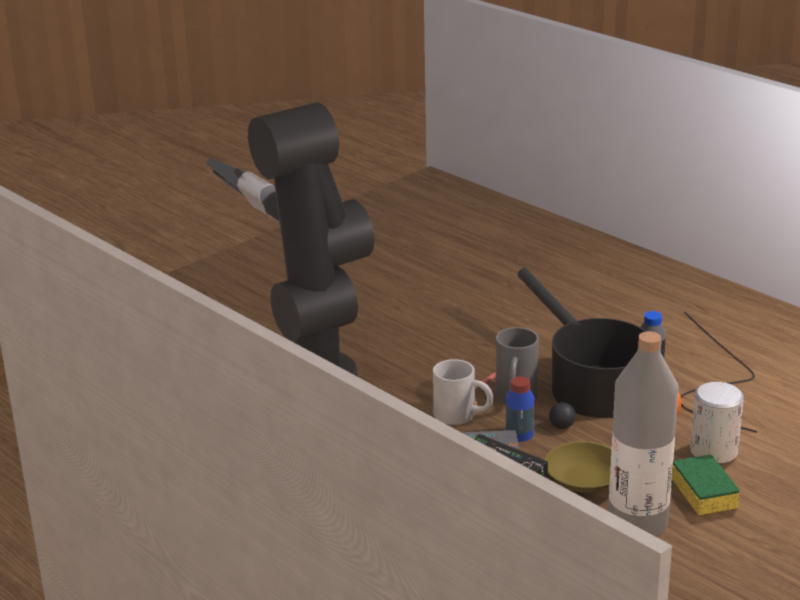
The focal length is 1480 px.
Between the pot near (586,350) and the can near (716,421), how far is it (m)?
0.35 m.
Estimate how far from the lens point (793,564) is. I need it in m.
2.09 m.
How far from the camera would you say the can near (716,421) is (m)?
2.26 m.
Next, the distance between the mug near (456,392) and the ball near (562,415). I need it in m.
0.17 m.
Tell me the distance from the viewpoint to the ball near (562,415). I need it in m.
2.38 m.
